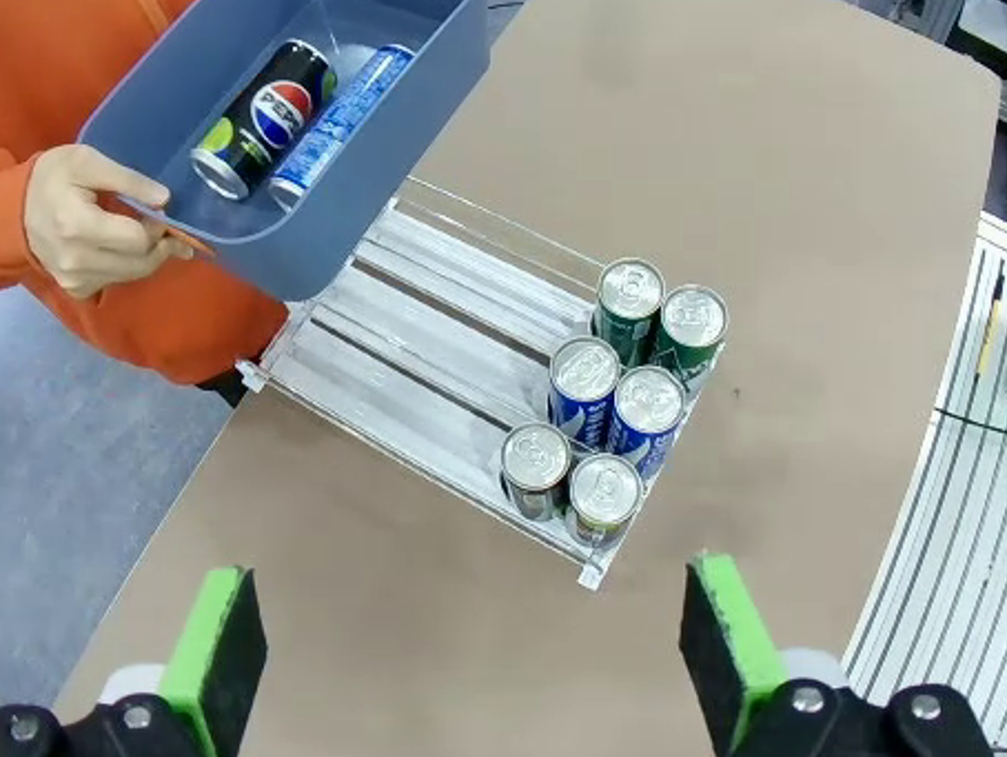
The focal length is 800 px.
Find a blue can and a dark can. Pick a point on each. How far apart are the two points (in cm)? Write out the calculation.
Blue can: at (651, 398), depth: about 56.2 cm
Dark can: at (271, 116), depth: about 52.4 cm
Gap across the image: about 33.1 cm
Depth gap = 56.2 - 52.4 = 3.8 cm
Distance = sqrt(gap across the image^2 + depth gap^2) = sqrt(33.1^2 + 3.8^2) = 33.3 cm
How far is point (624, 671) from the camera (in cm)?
61.1
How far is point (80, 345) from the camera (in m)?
1.83
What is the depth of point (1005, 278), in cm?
86.9
